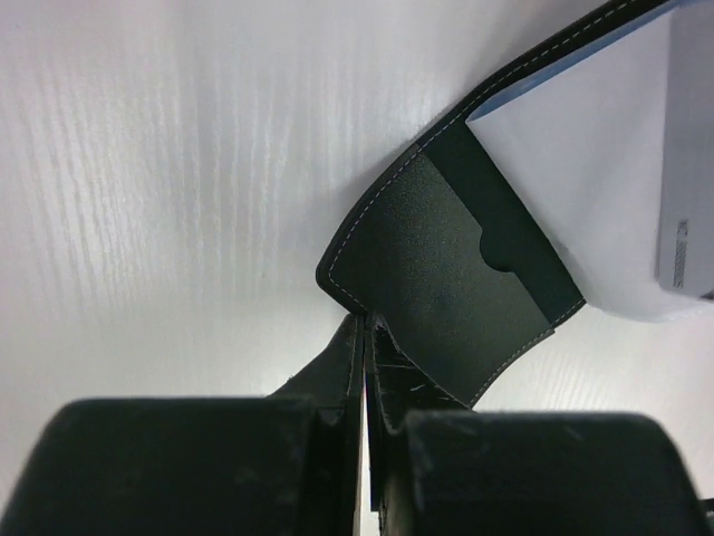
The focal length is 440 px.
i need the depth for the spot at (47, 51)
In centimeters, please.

It's 11.8 centimeters away.

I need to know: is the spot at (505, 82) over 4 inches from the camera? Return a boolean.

True

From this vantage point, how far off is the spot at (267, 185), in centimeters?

Roughly 14.3 centimeters.

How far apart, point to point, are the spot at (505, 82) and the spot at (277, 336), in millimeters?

Close to 120 millimeters.

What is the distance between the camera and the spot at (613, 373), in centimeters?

20.8 centimeters.

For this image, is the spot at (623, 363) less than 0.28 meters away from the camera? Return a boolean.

True

